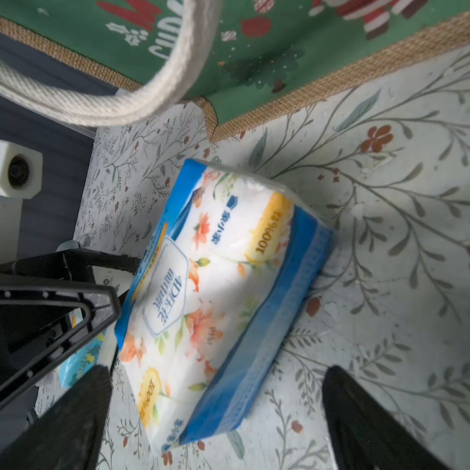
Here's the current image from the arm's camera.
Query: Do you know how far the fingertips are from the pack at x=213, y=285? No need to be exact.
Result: Around 4 cm
